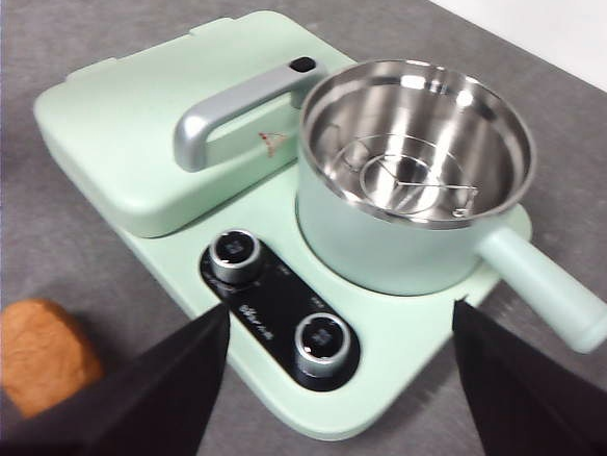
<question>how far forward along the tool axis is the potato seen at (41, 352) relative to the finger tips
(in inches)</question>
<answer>5.2 inches from the fingertips.</answer>
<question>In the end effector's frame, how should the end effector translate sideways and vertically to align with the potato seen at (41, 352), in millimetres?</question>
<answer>Go 185 millimetres to the left and 117 millimetres down.</answer>
